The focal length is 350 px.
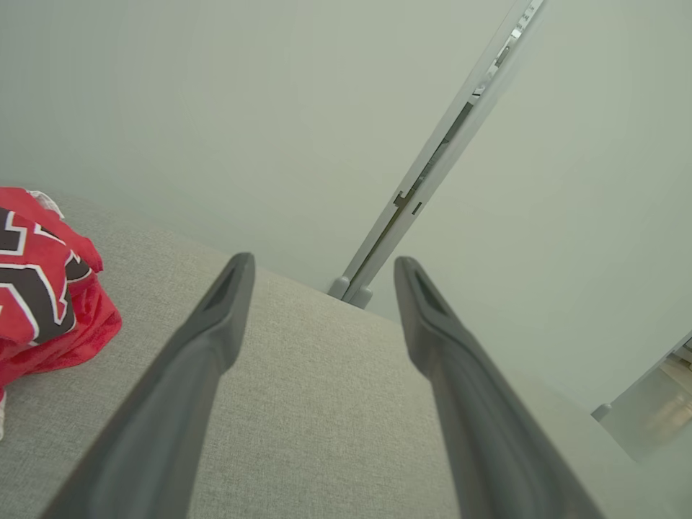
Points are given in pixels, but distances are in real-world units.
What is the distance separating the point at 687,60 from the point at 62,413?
1.209 m

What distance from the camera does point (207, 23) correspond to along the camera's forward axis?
1.984 ft

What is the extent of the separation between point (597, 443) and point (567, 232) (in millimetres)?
527

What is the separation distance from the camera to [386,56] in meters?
0.690

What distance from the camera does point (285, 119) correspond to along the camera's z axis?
70.9cm

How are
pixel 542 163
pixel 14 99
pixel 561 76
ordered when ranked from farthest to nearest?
pixel 542 163, pixel 561 76, pixel 14 99

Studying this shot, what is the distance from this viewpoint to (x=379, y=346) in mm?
465

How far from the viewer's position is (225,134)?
2.300 feet

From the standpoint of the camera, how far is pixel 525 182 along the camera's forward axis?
33.71 inches

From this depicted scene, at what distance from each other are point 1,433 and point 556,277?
1.124 metres

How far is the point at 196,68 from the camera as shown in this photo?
2.083ft

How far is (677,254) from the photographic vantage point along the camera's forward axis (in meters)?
1.026

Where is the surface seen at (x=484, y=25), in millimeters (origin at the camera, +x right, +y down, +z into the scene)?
(273, -462, 694)

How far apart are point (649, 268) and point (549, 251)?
13.02 inches

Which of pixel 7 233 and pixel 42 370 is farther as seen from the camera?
pixel 42 370

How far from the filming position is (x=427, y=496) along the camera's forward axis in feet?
0.998

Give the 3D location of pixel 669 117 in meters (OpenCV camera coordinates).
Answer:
(0.745, -0.327, 0.835)

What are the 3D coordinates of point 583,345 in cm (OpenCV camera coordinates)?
(72.6, 26.4, 114.1)

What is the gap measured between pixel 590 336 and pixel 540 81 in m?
0.790

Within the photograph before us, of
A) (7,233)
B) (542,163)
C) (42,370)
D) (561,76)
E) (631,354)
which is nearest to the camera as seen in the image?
(7,233)

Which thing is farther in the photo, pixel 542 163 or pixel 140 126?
pixel 542 163

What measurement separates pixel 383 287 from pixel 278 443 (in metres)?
0.690

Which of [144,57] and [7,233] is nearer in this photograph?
[7,233]
